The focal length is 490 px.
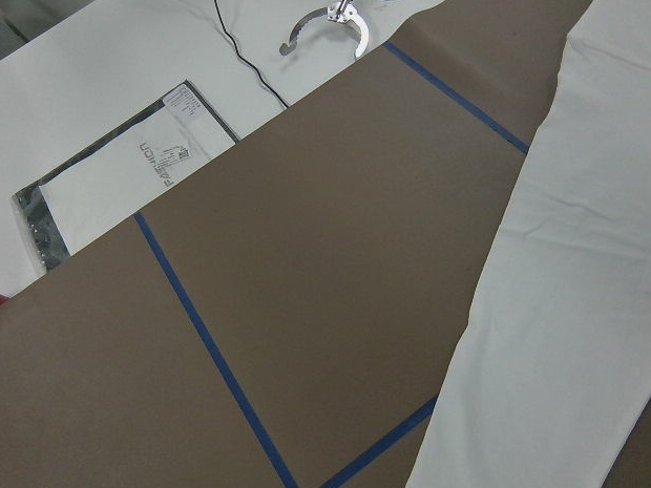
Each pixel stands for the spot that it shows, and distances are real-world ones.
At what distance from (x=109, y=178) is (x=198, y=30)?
0.345 m

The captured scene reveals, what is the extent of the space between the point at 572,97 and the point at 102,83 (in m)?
0.790

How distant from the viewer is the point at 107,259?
59.4cm

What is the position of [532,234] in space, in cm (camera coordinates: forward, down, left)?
(49.5, -1.0, -20.9)

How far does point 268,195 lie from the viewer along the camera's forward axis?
588 millimetres

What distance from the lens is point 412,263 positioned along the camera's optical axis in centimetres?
50.8

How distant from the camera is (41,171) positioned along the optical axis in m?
0.833

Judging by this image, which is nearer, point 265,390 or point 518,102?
point 265,390

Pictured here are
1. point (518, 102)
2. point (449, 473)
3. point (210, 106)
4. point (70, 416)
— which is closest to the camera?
point (449, 473)

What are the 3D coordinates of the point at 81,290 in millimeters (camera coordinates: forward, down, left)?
(581, 55, 292)

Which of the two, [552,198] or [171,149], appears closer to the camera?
[552,198]

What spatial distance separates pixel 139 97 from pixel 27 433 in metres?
0.586

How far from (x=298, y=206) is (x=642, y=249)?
35.2 centimetres

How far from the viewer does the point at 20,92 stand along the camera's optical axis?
94.6 centimetres

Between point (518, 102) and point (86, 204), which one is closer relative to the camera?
point (518, 102)

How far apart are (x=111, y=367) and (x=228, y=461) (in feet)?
0.563

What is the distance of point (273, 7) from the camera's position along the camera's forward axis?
3.005ft

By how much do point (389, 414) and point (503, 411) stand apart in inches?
3.90

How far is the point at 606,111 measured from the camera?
54.1 centimetres

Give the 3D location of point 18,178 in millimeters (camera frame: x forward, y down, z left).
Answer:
(837, -112, 530)

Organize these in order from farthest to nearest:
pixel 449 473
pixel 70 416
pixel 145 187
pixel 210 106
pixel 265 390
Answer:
1. pixel 210 106
2. pixel 145 187
3. pixel 70 416
4. pixel 265 390
5. pixel 449 473

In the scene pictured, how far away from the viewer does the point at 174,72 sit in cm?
88.2

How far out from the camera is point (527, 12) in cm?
63.6
